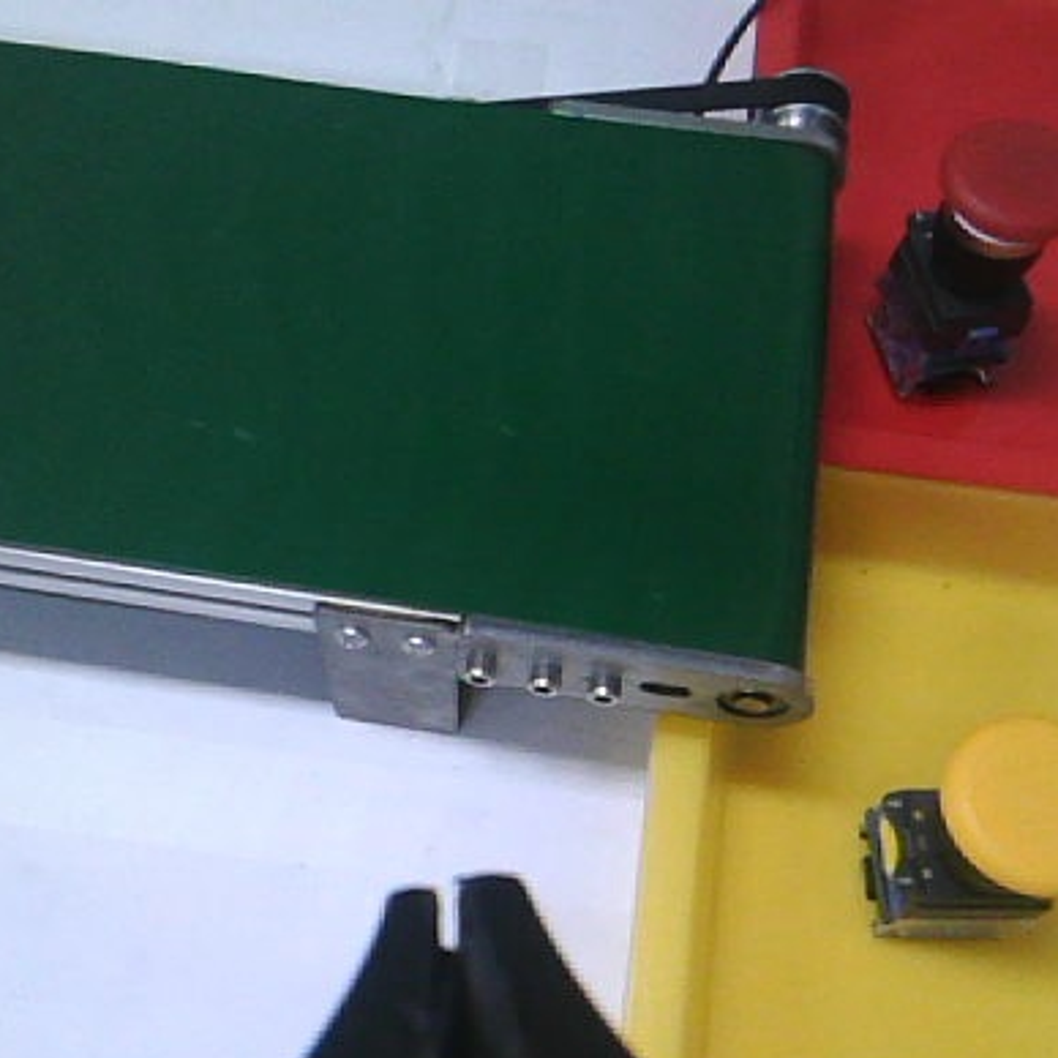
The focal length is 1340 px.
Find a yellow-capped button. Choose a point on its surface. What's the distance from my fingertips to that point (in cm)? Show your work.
Where the fingertips would meet: at (478, 991), depth ≈ 11.7 cm
Yellow-capped button: at (1037, 805), depth ≈ 27.5 cm
Forward = object depth - fingertip depth = 27.5 - 11.7 = 15.8 cm
Right of the fingertips ≈ 11.8 cm
Down from the fingertips ≈ 0.5 cm
Straight-line distance = √(forward² + right² + down²) = √(15.8² + 11.8² + 0.5²) = 19.7 cm
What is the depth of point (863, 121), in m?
0.449
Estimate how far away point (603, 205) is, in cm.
34.8
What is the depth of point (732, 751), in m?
0.362
